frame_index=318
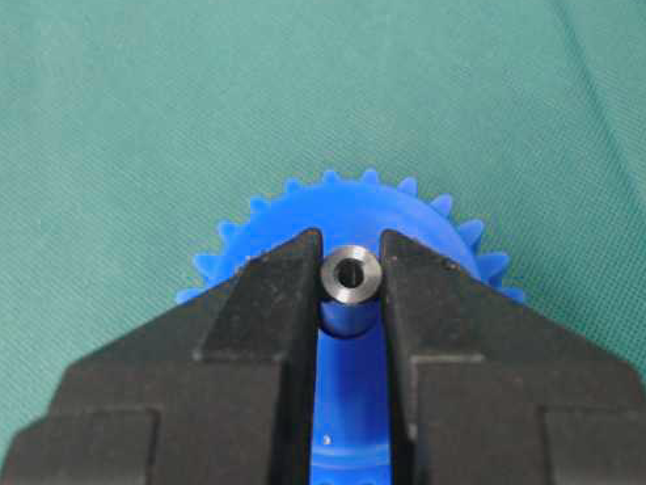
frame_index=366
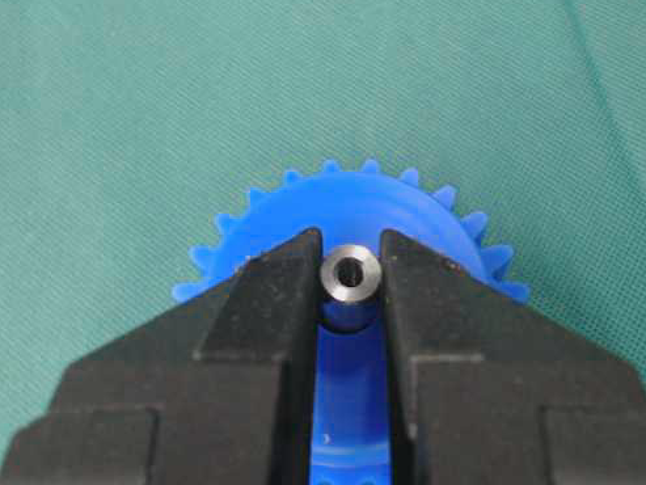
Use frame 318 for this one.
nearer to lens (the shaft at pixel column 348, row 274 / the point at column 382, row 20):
shaft at pixel column 348, row 274
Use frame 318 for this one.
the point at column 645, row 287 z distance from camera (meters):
0.22
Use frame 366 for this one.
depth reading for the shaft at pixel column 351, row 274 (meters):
0.16
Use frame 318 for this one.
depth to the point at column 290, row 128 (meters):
0.25
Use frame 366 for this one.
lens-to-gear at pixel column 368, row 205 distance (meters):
0.18
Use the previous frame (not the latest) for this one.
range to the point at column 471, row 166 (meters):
0.24
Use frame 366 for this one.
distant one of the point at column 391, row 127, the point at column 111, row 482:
point at column 391, row 127
